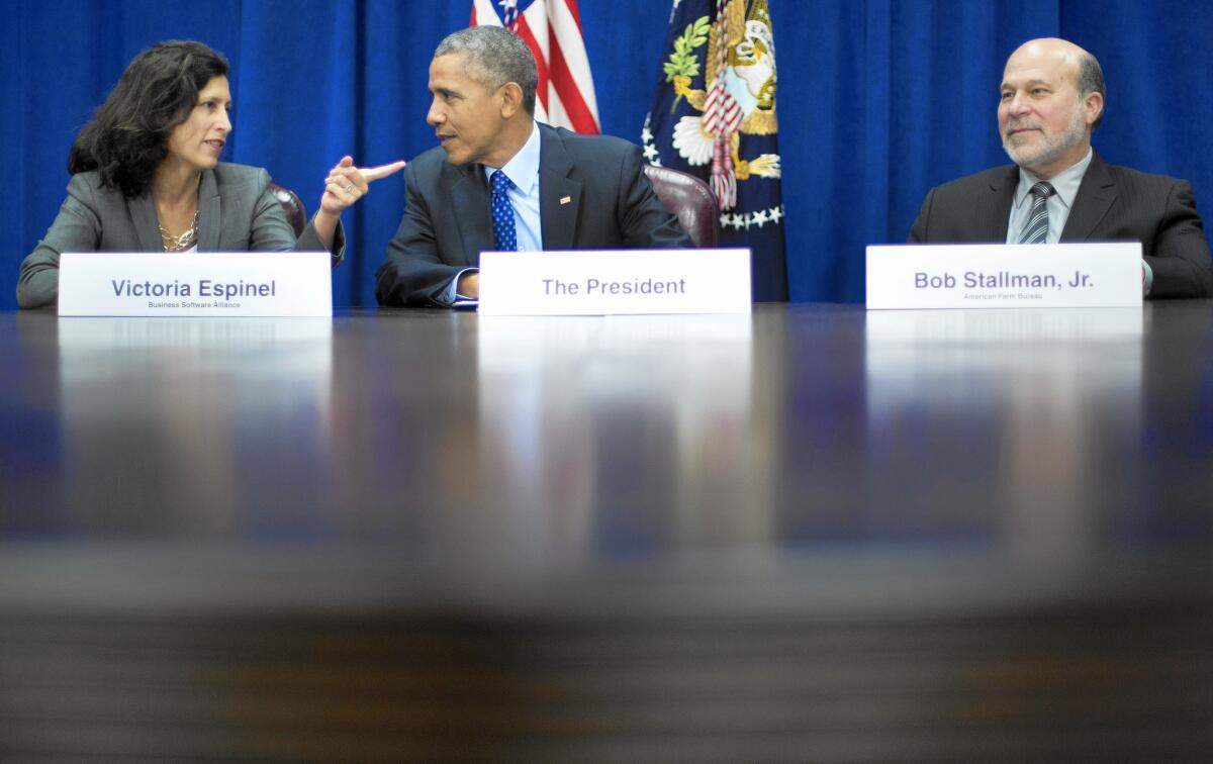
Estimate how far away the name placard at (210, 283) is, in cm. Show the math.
Edge pixels: (57, 283), (332, 283)
True size ≈ 28.6 cm
Size in pixels = 332 - 57 = 275 px
Focal length ≈ 3460 px
Depth = focal length · true size / size in pixels = 3460 · 28.6 / 275 = 359.8 cm
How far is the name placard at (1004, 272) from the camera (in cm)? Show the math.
Edge pixels: (865, 279), (1144, 275)
True size ≈ 29.1 cm
Size in pixels = √((1144 - 865)² + (279 - 275)²) = 279 px
Depth = focal length · true size / size in pixels = 3460 · 29.1 / 279 = 360.9 cm
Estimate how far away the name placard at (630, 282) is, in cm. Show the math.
Edge pixels: (479, 286), (751, 281)
True size ≈ 27.8 cm
Size in pixels = √((751 - 479)² + (286 - 281)²) = 272 px
Depth = focal length · true size / size in pixels = 3460 · 27.8 / 272 = 353.6 cm
